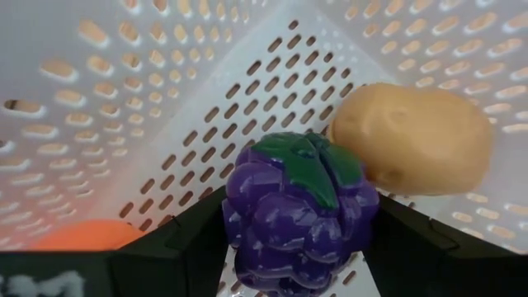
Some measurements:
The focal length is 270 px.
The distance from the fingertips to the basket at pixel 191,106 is 6 centimetres.
